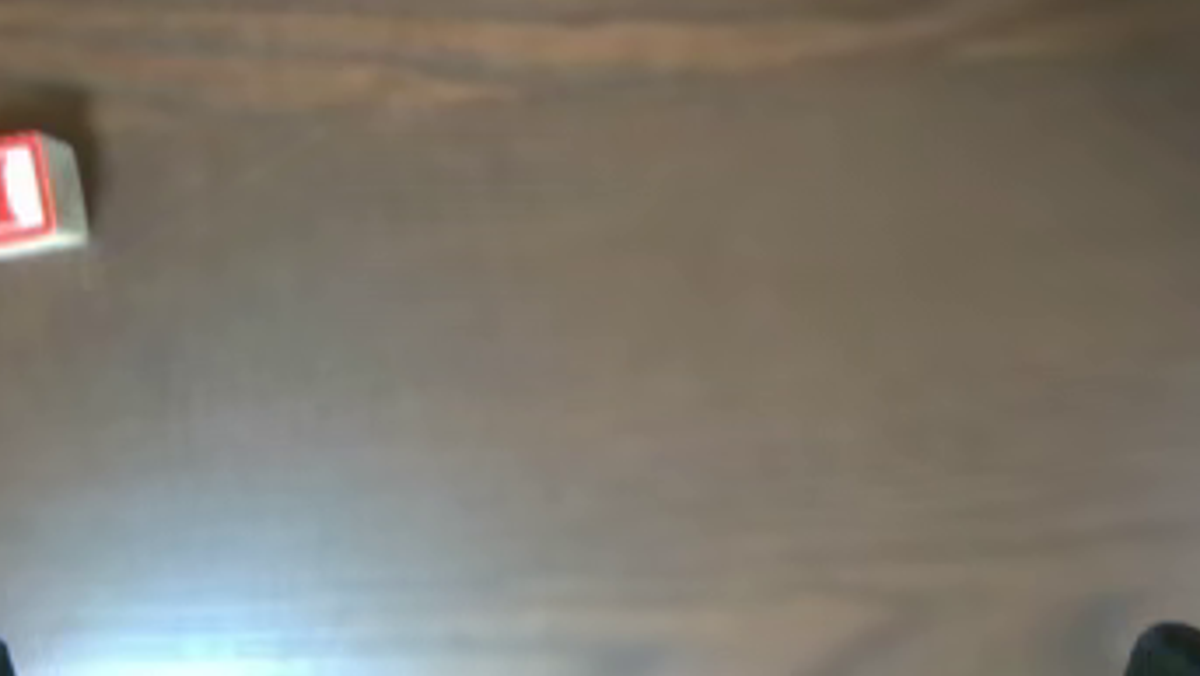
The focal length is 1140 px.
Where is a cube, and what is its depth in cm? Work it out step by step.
Pixel: (12, 194)
Endpoints: (1, 136), (21, 254)
Span in pixels = √((21 - 1)² + (254 - 136)²) = 120 px
Real span ≈ 3.3 cm
Distance from the camera = focal length · real span / span in pixels = 1140 · 3.3 / 120 = 31.4 cm
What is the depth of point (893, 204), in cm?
37.1
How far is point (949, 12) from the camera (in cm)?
37.4
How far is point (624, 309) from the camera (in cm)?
36.4
